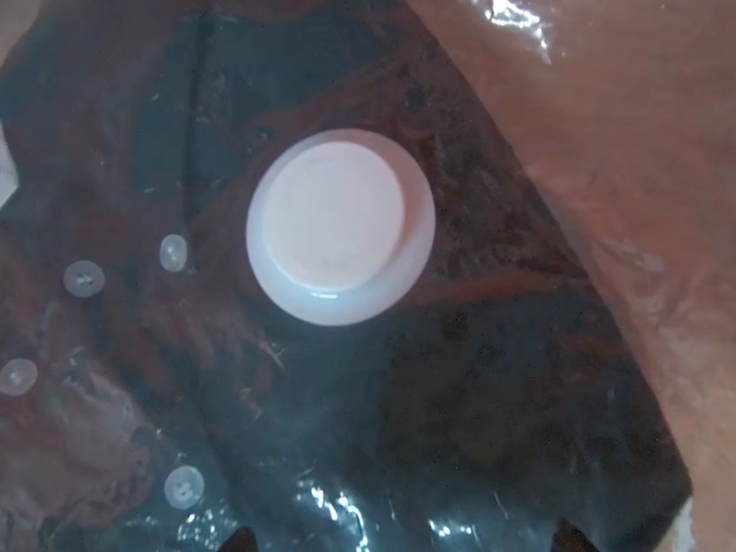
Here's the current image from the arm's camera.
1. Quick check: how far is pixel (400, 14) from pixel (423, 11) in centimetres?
0.8 cm.
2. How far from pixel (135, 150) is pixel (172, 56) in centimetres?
3.4 cm.
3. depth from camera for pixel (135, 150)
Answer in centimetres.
16.0 cm.
